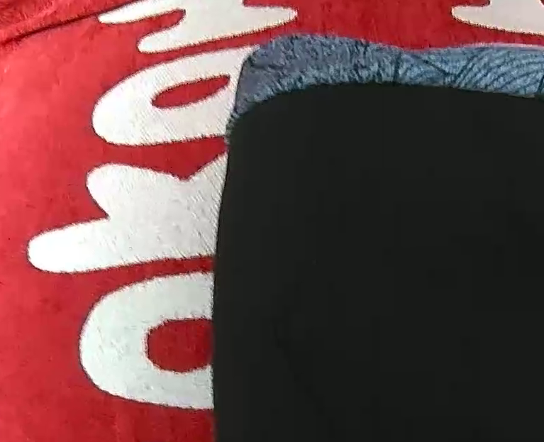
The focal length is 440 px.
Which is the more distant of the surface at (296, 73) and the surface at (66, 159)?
The surface at (66, 159)

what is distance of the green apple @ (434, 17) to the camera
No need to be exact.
I don't see a green apple.

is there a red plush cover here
Yes

